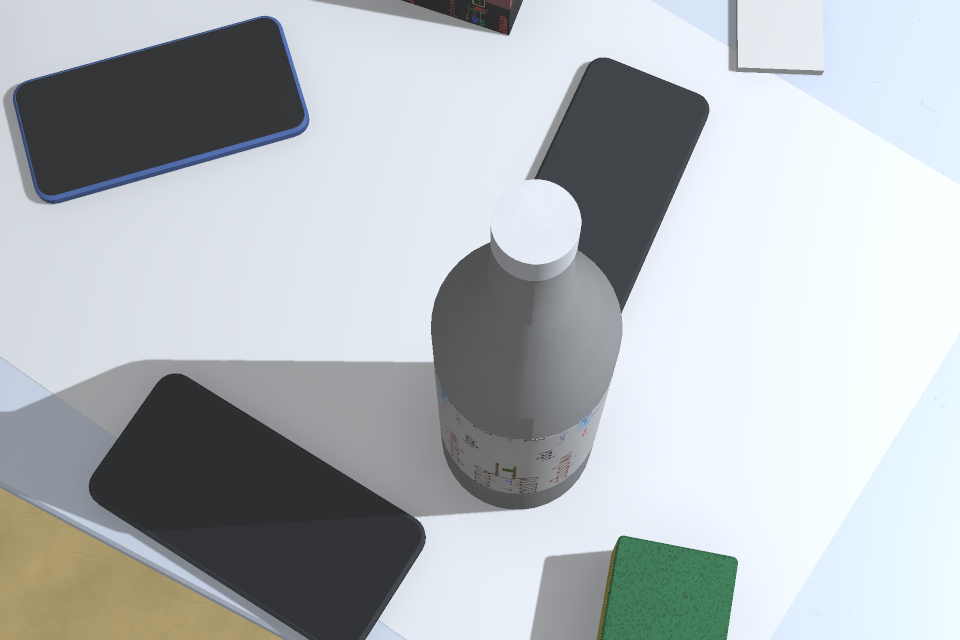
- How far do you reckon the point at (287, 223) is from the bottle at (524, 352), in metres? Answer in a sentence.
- The point at (287, 223) and the bottle at (524, 352) are 0.287 metres apart.
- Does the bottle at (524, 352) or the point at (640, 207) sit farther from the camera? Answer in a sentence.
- Of the bottle at (524, 352) and the point at (640, 207), the camera is farther from the point at (640, 207).
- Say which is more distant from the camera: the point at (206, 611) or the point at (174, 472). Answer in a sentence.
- Of the pair the point at (206, 611) and the point at (174, 472), the one farther out is the point at (206, 611).
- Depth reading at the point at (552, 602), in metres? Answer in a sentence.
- Seen from the camera, the point at (552, 602) lies at a depth of 0.803 metres.
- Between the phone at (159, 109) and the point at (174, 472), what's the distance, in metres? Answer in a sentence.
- The actual distance between the phone at (159, 109) and the point at (174, 472) is close to 0.198 metres.
